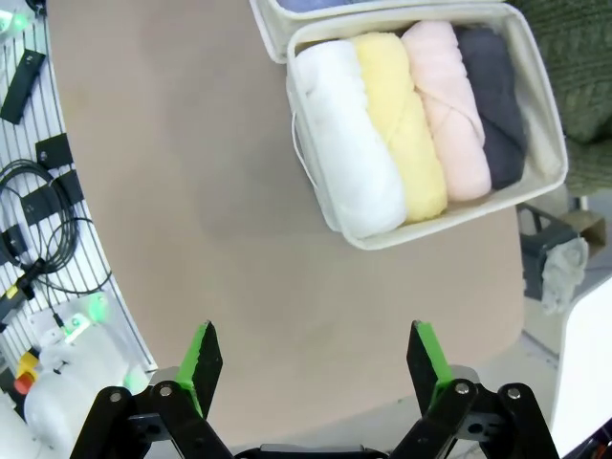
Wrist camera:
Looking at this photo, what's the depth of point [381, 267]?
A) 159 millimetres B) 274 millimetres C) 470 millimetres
C) 470 millimetres
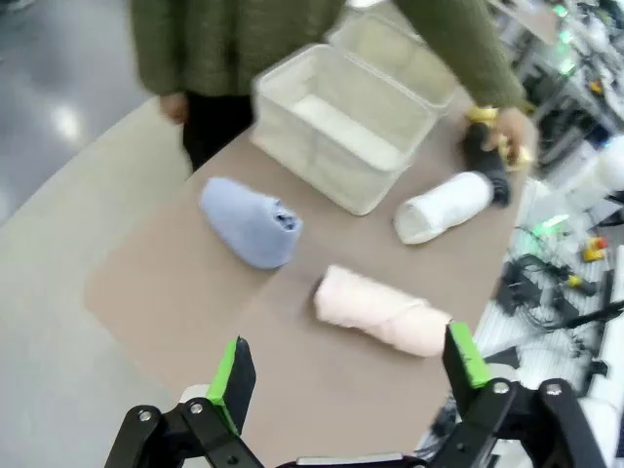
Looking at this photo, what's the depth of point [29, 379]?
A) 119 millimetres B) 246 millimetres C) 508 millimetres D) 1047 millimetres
D) 1047 millimetres
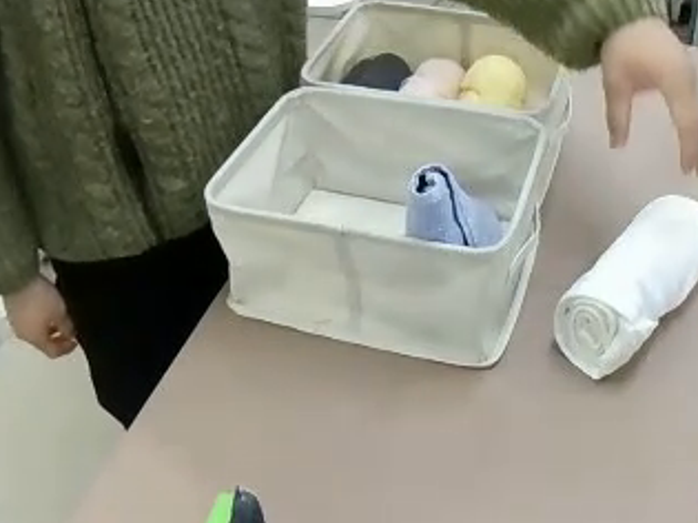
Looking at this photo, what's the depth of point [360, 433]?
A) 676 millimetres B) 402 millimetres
A) 676 millimetres
